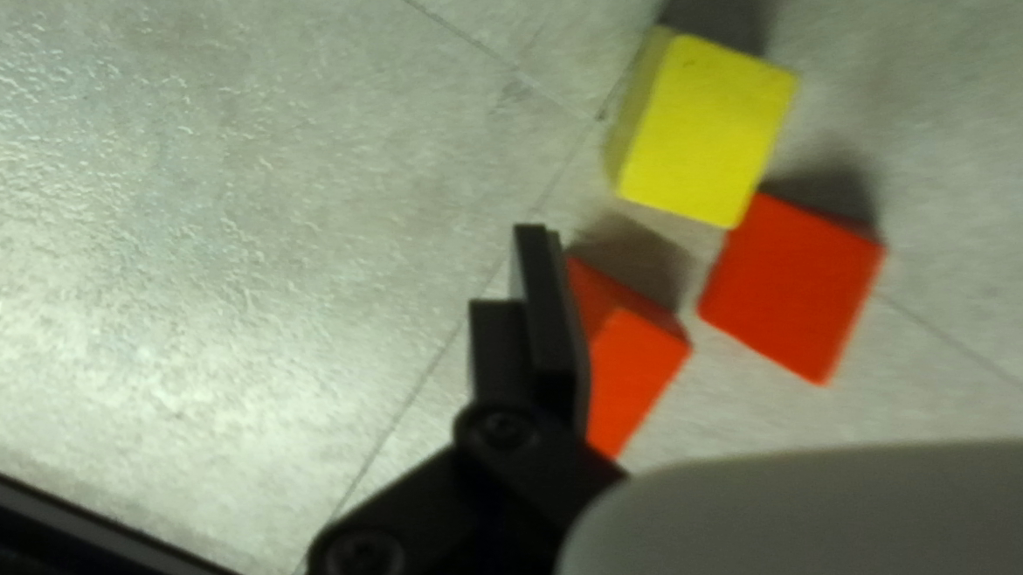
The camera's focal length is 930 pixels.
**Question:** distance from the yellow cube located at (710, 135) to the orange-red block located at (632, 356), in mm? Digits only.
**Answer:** 59

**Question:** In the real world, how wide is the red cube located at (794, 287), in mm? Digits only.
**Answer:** 40

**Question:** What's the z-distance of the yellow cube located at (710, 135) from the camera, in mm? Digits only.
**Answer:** 215

